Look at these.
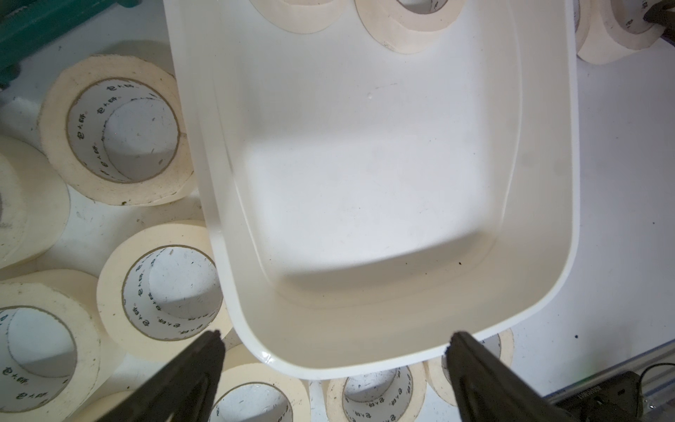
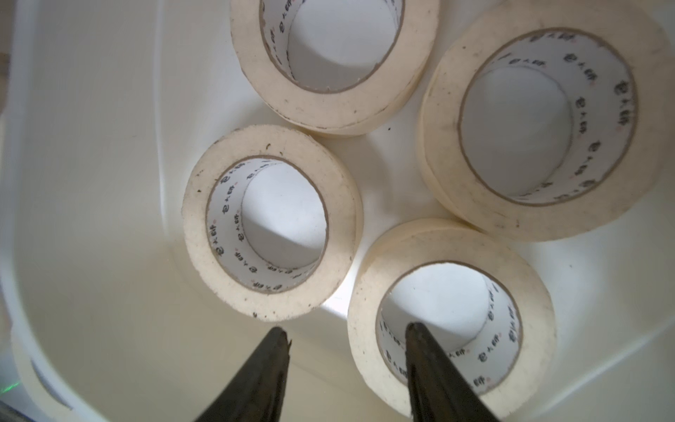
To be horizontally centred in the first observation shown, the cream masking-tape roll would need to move right.
